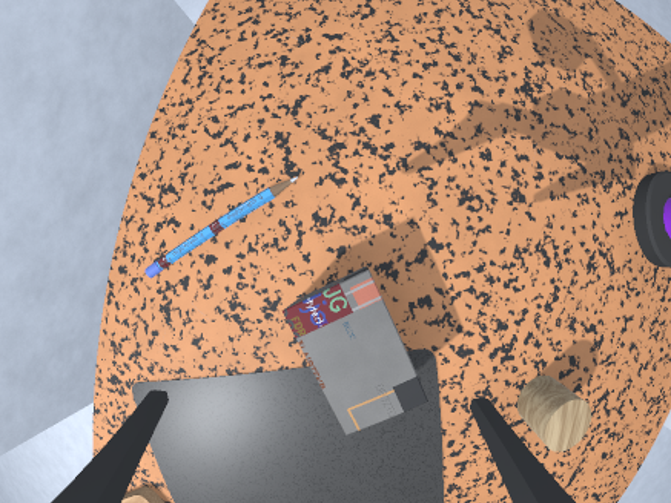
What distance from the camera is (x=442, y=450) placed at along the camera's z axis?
24.2 cm

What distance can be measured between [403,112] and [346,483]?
0.309 m

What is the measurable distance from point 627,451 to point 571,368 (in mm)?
156

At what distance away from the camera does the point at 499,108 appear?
0.240 m

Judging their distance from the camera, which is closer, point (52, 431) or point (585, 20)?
point (585, 20)

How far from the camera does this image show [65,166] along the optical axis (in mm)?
437

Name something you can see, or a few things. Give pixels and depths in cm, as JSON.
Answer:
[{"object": "pencil", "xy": [217, 227], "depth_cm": 24.6}, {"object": "box", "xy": [355, 351], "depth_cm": 19.0}, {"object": "cylinder", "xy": [553, 413], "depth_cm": 18.5}]

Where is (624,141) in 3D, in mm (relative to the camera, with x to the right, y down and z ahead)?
(270, -111, 230)

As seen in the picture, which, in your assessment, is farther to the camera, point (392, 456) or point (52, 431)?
point (52, 431)

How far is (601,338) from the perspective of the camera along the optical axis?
0.761ft

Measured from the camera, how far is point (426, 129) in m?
0.245

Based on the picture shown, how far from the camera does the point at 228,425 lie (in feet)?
0.833

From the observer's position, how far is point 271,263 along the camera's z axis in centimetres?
25.3

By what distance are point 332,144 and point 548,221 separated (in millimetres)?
181

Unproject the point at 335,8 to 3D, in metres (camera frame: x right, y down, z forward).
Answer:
(0.004, -0.215, 0.250)

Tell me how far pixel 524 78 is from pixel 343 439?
0.339m

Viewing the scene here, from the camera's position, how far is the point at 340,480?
247mm
